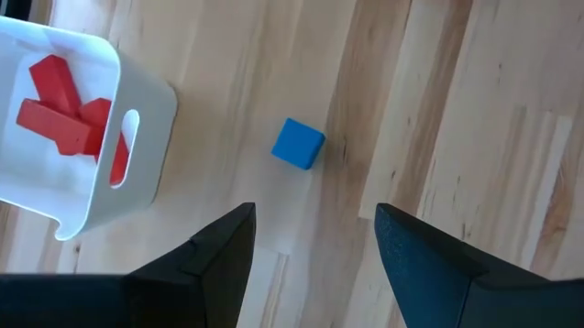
From the camera, how far is pixel (410, 246)? Roughly is fine.

~8 cm

Compare the depth of pixel (26, 158) and pixel (325, 298); which is closer to the camera?

pixel (325, 298)

Please give distance of pixel (325, 298) from pixel (410, 246). Roughly is fine.

~19 cm

Work out how far pixel (546, 101) is from the camera's viewpoint. Roughly is fine.

~22 cm

Given 35 cm, is pixel (385, 158) nearer the camera than that? (Y/N)

Y

